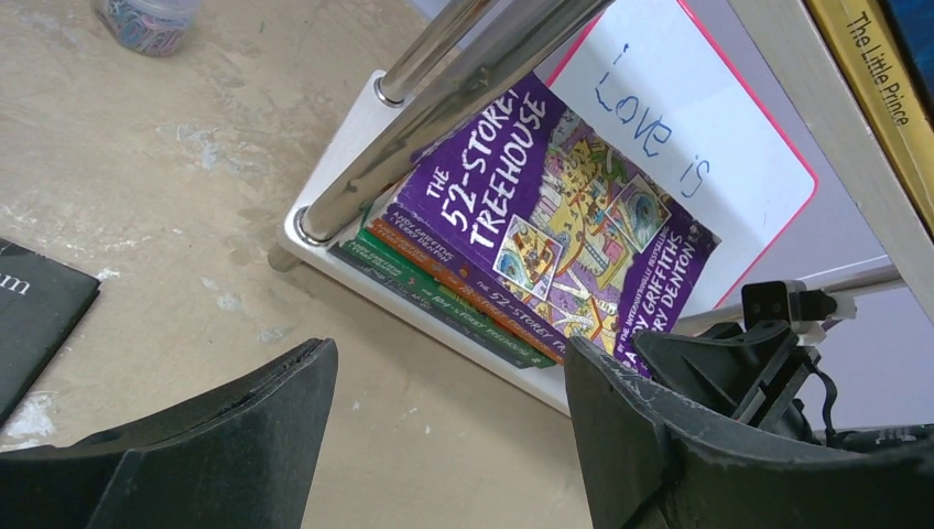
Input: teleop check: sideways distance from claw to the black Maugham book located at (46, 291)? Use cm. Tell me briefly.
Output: Roughly 23.1 cm left.
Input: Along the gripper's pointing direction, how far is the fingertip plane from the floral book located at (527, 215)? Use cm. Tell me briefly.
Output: 13.8 cm forward.
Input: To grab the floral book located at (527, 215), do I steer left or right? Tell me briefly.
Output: Right, I think.
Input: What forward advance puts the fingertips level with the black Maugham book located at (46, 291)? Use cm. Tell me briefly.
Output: Something like 8.6 cm.
